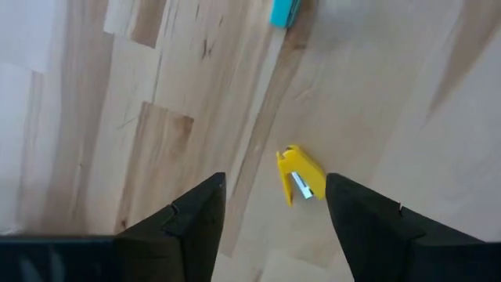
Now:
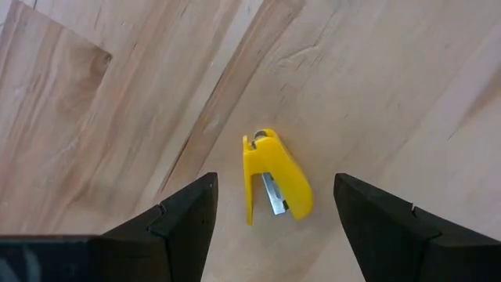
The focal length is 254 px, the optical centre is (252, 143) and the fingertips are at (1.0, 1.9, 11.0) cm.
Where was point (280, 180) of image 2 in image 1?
[304, 176]
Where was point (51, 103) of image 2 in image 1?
[165, 153]
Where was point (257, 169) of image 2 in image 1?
[288, 171]
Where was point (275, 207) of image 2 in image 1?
[305, 194]
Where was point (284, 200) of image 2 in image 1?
[309, 188]
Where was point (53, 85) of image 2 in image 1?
[165, 143]
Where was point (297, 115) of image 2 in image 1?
[309, 132]
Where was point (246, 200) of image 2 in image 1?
[284, 190]
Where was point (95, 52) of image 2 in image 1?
[185, 119]
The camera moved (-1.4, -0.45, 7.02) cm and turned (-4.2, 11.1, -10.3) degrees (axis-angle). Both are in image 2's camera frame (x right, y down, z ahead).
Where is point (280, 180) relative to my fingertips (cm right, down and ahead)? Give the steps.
In image 1: (304, 176)
Lens distortion: small
Without the rotation = (304, 176) rotated by (4.2, -11.1, 10.3) degrees = (249, 161)
Shift in x = 249 - 280 = -31 px
Pixels from centre = 249 - 252 = -3 px
Depth = (focal length * move right - pixels from centre * move ahead) / shift = (254 * (-1.4) - (-3) * 7.02) / (-31) = (-355.6 - (-21.06)) / (-31) = -334.54 / (-31) = 10.8 cm
Right of the camera = (x - centre x) * depth / focal length = (280 - 252) * 10.8 / 254 = 1.2 cm
Down from the camera = (y - centre y) * depth / focal length = (180 - 143) * 10.8 / 254 = 1.6 cm
From the fingertips = (right, down, depth) - fingertips = (1.2, 1.6, 10.8) - (1.0, 1.9, 11.0) = (0.2, -0.3, -0.2) cm
Between the fingers? yes
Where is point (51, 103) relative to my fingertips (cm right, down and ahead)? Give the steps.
In image 1: (165, 153)
Lens distortion: small
Without the rotation = (165, 153) rotated by (4.2, -11.1, 10.3) degrees = (107, 113)
Shift in x = 107 - 51 = 56 px
Pixels from centre = 107 - 252 = -145 px
Depth = (focal length * move right - pixels from centre * move ahead) / shift = (254 * (-1.4) - (-145) * 7.02) / 56 = (-355.6 - (-1017.9)) / 56 = 662.3 / 56 = 11.8 cm
Right of the camera = (x - centre x) * depth / focal length = (51 - 252) * 11.8 / 254 = -9.3 cm
Down from the camera = (y - centre y) * depth / focal length = (103 - 143) * 11.8 / 254 = -1.9 cm
From the fingertips = (right, down, depth) - fingertips = (-9.3, -1.9, 11.8) - (1.0, 1.9, 11.0) = (-10.3, -3.8, 0.8) cm
Between the fingers? no
